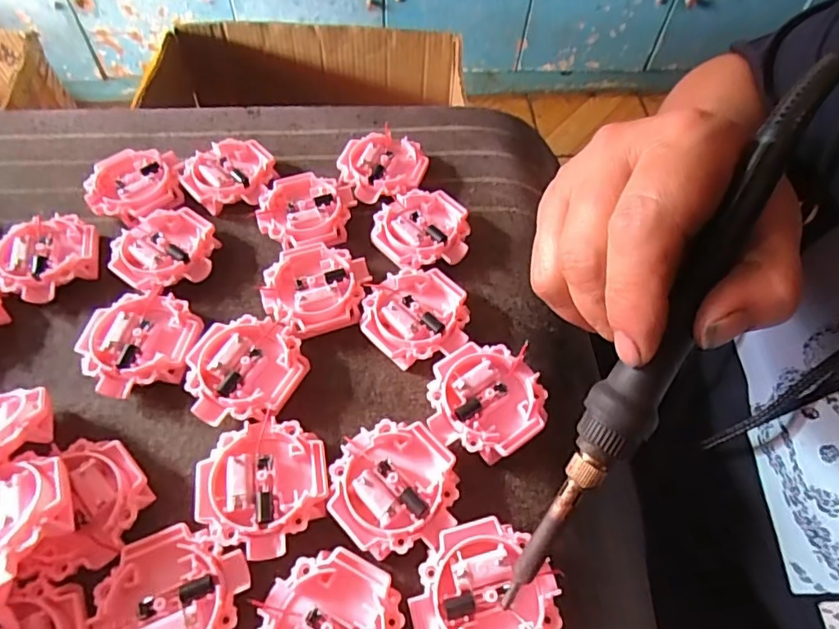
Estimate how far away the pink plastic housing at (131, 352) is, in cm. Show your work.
Endpoints: (77, 341), (196, 341)
True size: about 5.8 cm
Size in the image = 196 - 77 = 119 px
Focal length: about 560 px
Depth = focal length * true size / size in the image = 560 * 5.8 / 119 = 27.3 cm
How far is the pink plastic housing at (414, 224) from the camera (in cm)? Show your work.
Endpoints: (371, 231), (470, 231)
True size: about 5.6 cm
Size in the image = 470 - 371 = 99 px
Depth = focal length * true size / size in the image = 560 * 5.6 / 99 = 31.7 cm
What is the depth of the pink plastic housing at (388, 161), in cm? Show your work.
Endpoints: (340, 179), (422, 151)
True size: about 5.4 cm
Size in the image = sqrt((422 - 340)^2 + (179 - 151)^2) = 87 px
Depth = focal length * true size / size in the image = 560 * 5.4 / 87 = 34.8 cm
